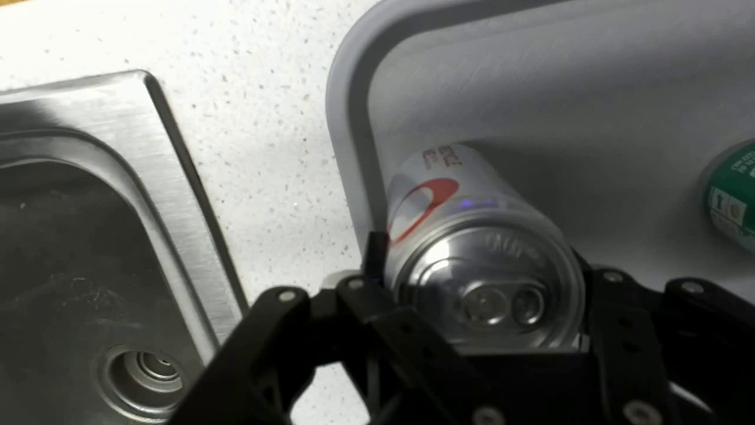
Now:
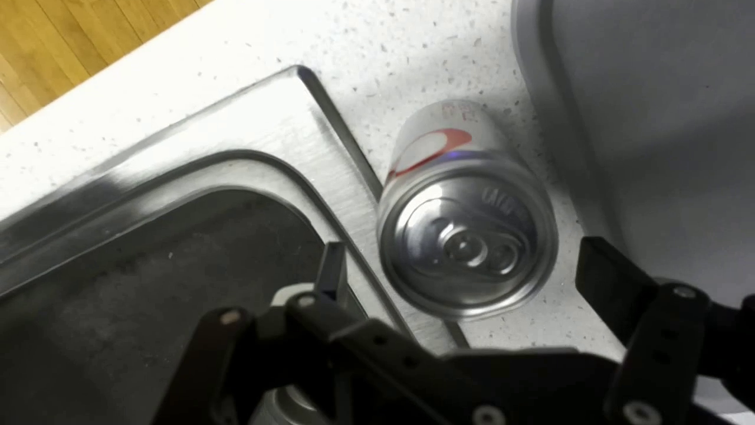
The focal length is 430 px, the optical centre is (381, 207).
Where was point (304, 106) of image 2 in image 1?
[142, 109]
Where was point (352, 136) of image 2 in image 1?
[185, 146]
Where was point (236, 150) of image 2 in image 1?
[71, 130]
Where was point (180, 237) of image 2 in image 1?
[36, 190]
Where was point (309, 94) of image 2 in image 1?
[149, 99]
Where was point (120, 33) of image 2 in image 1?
out of view
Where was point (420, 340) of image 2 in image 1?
[222, 342]
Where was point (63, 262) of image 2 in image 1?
out of view
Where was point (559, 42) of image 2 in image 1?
[372, 117]
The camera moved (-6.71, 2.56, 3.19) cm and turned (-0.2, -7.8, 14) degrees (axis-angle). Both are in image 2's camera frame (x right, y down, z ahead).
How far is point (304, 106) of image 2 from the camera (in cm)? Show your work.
Same point in image 1: (142, 109)
Lens distortion: small
Without the rotation = (142, 109) rotated by (0.2, 7.8, -14) degrees = (198, 164)
Shift in x = 198 - 304 = -106 px
Pixels from centre = 198 - 381 = -183 px
Depth = (focal length × move right - pixels from centre × move ahead) / shift = (430 × (-6.71) - (-183) × 3.19) / (-106) = (-2885.3 - (-583.77)) / (-106) = -2301.53 / (-106) = 21.7 cm
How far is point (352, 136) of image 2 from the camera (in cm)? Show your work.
Same point in image 1: (185, 146)
Lens distortion: small
Without the rotation = (185, 146) rotated by (0.2, 7.8, -14) degrees = (243, 188)
Shift in x = 243 - 352 = -109 px
Pixels from centre = 243 - 381 = -138 px
Depth = (focal length × move right - pixels from centre × move ahead) / shift = (430 × (-6.71) - (-138) × 3.19) / (-109) = (-2885.3 - (-440.22)) / (-109) = -2445.08 / (-109) = 22.4 cm
